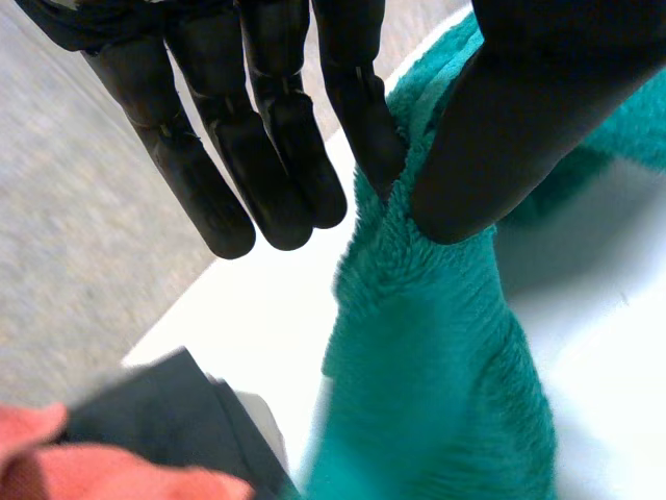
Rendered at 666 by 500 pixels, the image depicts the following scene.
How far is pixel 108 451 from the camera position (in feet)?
0.798

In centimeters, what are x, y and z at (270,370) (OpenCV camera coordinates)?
(-5.6, 10.2, 35.5)

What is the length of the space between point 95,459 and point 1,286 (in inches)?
16.10

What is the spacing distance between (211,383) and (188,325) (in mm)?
246

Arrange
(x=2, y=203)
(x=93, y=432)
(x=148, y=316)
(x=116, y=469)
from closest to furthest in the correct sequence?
(x=116, y=469)
(x=93, y=432)
(x=2, y=203)
(x=148, y=316)

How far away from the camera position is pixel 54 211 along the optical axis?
0.538m

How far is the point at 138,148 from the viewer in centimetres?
58.1

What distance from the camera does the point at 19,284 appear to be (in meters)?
0.527

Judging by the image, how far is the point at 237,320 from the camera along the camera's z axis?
458 mm

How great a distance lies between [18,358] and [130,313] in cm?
14.4

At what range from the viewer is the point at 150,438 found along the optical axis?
0.267 m

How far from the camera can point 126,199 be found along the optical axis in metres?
0.581

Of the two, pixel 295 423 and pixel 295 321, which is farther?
pixel 295 321

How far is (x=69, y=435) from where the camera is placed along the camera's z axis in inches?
11.21

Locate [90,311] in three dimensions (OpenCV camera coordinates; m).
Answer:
(-0.345, 0.083, 0.573)

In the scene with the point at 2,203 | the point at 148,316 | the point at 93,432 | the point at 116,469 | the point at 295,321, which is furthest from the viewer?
the point at 148,316

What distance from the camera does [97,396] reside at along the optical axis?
0.329 m

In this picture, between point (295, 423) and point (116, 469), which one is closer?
point (116, 469)

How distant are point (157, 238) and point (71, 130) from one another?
0.179 meters

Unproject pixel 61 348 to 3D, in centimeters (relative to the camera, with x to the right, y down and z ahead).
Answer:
(-37.6, 13.1, 56.0)

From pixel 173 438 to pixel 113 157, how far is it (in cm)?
44.3

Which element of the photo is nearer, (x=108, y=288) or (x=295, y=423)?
(x=295, y=423)

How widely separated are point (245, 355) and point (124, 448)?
14.5 cm
